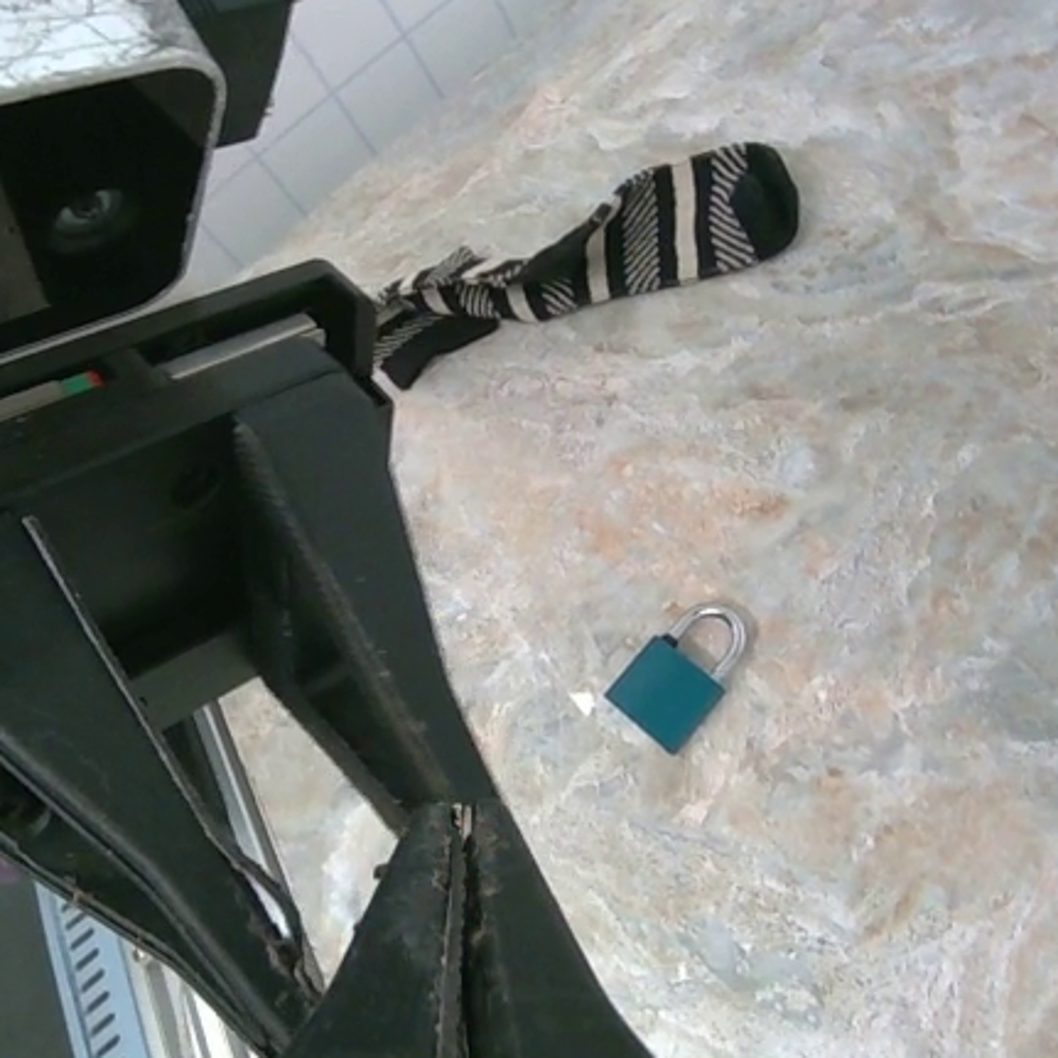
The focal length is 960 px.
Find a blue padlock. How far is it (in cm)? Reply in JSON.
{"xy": [664, 691], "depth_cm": 39.2}
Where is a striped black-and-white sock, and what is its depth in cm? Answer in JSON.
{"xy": [708, 217], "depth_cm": 49.9}
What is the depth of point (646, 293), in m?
0.508
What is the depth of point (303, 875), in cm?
44.5
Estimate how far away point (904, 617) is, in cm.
37.4
